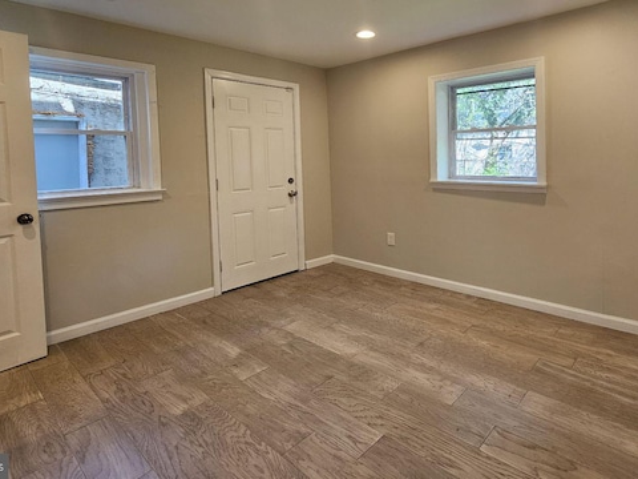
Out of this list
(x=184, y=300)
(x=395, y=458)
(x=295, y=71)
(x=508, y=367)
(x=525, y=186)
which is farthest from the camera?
(x=295, y=71)

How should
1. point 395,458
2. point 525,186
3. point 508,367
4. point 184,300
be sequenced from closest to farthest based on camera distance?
point 395,458 < point 508,367 < point 525,186 < point 184,300

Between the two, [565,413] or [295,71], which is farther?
[295,71]

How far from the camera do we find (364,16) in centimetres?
304

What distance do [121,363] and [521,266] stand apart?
117 inches

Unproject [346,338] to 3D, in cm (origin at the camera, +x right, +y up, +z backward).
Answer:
(19, -69, -293)

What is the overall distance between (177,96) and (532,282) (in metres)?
3.27

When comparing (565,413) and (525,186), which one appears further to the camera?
(525,186)

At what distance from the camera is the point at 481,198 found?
3.53 meters

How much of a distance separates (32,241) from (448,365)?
2633 millimetres

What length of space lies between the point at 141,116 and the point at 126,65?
0.37m

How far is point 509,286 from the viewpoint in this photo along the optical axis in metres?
3.45

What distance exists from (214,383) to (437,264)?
2375 mm

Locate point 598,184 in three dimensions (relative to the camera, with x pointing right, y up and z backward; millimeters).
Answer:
(1973, 389, -2828)

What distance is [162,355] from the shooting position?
2815 mm

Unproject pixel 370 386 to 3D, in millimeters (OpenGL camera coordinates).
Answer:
(282, -798, -2289)

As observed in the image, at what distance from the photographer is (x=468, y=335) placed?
113 inches

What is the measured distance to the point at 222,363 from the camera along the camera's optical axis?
2657mm

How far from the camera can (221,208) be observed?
13.1 feet

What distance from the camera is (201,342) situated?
118 inches

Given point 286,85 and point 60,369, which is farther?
point 286,85

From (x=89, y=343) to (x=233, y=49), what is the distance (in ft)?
8.85

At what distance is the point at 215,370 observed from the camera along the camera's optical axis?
2576mm
